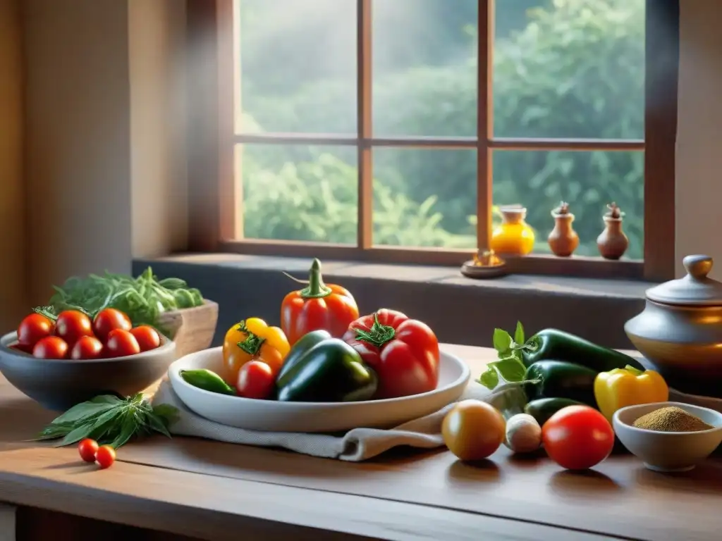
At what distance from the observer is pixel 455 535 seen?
1199 millimetres

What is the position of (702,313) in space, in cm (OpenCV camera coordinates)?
(51, 7, 159)

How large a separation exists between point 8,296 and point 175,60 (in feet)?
2.84

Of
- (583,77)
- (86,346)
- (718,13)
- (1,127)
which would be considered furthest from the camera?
(583,77)

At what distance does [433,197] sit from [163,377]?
16.4 ft

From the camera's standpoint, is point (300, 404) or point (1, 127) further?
point (1, 127)

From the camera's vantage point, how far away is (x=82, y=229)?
3.14 metres

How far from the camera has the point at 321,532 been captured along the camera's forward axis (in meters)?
1.22

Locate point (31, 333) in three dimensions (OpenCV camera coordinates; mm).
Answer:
(-545, 104, 1748)

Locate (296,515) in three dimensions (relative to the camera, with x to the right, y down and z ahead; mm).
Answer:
(-77, 292, 1258)

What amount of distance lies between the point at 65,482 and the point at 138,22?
1.92 m

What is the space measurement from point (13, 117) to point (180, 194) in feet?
1.76

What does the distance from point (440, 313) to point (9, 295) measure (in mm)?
1335

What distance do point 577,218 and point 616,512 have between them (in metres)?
5.44

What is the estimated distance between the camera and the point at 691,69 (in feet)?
8.25

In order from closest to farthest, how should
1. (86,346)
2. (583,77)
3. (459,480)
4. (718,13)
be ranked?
(459,480) → (86,346) → (718,13) → (583,77)

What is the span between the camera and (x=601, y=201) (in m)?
6.26

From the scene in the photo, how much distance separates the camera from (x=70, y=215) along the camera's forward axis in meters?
3.16

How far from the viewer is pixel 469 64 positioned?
7539 millimetres

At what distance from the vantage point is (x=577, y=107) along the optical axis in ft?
21.0

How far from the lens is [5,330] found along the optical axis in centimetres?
312

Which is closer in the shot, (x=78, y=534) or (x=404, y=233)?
(x=78, y=534)

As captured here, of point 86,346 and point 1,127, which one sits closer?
point 86,346
